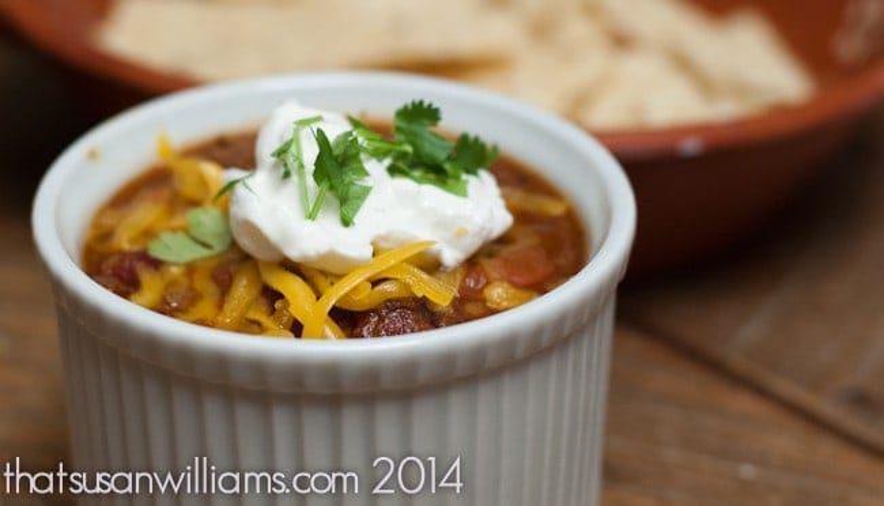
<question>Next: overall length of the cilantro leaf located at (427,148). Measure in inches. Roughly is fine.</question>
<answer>That's around 1in.</answer>
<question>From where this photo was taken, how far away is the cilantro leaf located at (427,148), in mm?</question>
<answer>I'd estimate 320mm.</answer>
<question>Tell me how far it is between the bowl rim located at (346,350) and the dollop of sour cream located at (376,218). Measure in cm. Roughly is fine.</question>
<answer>They're about 3cm apart.</answer>
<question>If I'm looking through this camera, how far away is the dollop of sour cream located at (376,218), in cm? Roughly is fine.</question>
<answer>The dollop of sour cream located at (376,218) sits about 30cm away.</answer>
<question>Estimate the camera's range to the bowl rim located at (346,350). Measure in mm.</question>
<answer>Approximately 278mm.</answer>
